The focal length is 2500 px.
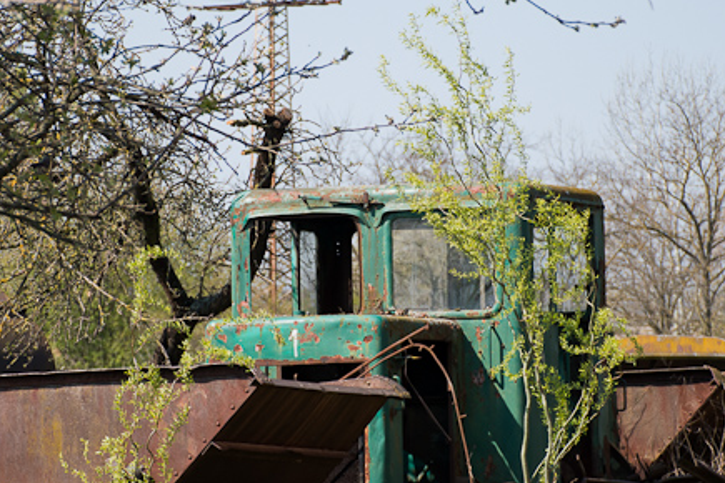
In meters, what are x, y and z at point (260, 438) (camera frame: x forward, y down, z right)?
(13.21, 1.04, -0.54)

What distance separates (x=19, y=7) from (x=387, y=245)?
404 inches

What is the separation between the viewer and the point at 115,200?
10940mm

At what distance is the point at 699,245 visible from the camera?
2527 inches

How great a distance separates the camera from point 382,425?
16.1 meters

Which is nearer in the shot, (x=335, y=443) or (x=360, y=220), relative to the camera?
(x=335, y=443)

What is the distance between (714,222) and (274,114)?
145 ft

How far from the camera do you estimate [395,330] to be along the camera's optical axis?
52.5 ft

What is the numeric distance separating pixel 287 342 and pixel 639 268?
4910 centimetres

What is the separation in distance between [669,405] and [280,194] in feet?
14.2

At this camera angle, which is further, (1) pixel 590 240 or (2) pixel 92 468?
(1) pixel 590 240

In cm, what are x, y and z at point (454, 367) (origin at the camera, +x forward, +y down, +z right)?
(1700, 86, 62)

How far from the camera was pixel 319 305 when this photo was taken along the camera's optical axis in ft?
60.4

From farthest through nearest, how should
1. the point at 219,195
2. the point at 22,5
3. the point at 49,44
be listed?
the point at 219,195
the point at 49,44
the point at 22,5

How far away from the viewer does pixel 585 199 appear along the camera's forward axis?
1810 cm

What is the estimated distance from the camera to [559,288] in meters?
16.1

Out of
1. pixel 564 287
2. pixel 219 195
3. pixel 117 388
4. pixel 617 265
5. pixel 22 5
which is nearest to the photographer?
pixel 22 5

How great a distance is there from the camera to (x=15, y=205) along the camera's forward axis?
9.77 meters

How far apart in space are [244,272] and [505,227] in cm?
271

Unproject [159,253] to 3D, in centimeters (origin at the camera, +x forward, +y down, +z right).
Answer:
(1150, 6, -94)

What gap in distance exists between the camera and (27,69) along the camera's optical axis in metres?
11.7

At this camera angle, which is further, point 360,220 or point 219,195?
point 219,195

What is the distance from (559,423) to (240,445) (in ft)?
10.8
